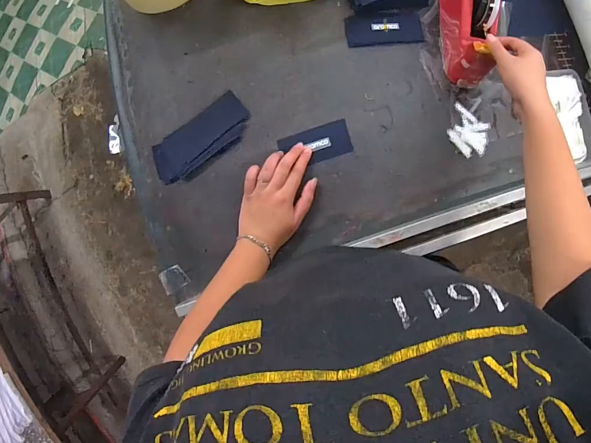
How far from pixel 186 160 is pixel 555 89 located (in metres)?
0.599

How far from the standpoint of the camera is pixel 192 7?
1.702ft

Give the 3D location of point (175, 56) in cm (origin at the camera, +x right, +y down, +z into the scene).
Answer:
(-20.4, -26.5, 52.7)

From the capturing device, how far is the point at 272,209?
0.499 meters

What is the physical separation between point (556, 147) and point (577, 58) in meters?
0.370

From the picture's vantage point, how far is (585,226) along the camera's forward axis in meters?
0.277

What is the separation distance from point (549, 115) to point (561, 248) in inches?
6.02

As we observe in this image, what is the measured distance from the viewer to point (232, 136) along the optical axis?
53.1cm

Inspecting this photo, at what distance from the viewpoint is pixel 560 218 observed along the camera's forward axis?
293 mm

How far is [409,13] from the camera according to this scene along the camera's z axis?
496 mm

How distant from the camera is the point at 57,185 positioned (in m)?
1.345

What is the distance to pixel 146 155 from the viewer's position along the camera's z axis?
0.546m

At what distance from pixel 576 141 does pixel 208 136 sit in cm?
60.2

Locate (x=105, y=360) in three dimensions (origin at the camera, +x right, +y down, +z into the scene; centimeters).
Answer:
(-83.1, 54.2, 130.7)

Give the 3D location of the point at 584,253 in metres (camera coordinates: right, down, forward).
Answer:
(0.276, 0.026, 0.270)

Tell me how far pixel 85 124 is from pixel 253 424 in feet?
5.077

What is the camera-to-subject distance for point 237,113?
523mm
